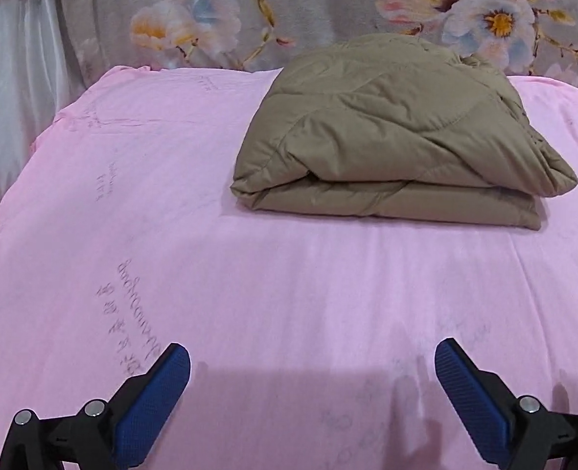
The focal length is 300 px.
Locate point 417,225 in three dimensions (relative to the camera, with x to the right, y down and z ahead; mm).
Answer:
(84, -7, 186)

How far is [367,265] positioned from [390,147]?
0.240 ft

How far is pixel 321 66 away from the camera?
0.816ft

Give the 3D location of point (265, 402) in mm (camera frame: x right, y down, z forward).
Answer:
(-11, 74, 119)

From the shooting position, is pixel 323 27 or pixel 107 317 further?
pixel 323 27

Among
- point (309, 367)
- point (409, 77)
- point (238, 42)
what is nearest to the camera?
point (309, 367)

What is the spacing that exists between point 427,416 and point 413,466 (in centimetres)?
2.4

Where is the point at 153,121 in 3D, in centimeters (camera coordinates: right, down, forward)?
(-20.0, -16.9, 39.1)

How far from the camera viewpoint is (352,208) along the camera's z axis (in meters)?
0.19

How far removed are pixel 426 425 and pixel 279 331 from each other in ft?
0.28

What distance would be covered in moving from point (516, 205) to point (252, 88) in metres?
0.44

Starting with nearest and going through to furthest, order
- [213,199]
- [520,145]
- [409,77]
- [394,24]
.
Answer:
[520,145] < [409,77] < [213,199] < [394,24]

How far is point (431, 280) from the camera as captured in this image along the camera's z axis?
0.498ft

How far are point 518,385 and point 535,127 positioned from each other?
0.39 m

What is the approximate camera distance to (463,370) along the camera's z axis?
0.08m

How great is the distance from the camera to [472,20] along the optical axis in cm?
39.7

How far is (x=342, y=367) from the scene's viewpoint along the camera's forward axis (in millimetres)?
126

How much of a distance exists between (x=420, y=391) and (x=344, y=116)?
16.5 centimetres

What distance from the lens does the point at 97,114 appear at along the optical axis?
0.42 meters

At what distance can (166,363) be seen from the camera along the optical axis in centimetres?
9.4

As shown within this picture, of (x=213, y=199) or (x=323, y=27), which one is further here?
(x=323, y=27)

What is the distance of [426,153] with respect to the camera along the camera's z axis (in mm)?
166

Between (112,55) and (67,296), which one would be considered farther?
(112,55)
